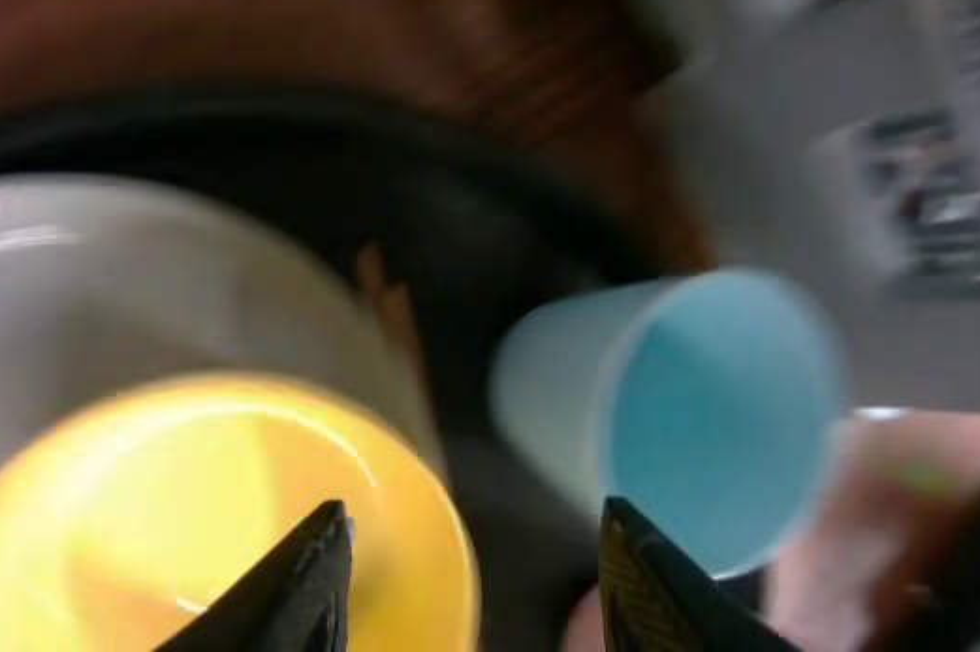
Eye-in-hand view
Is the blue cup inside 0.25 m of the manipulator's finger tips? (Y/N)
Answer: Y
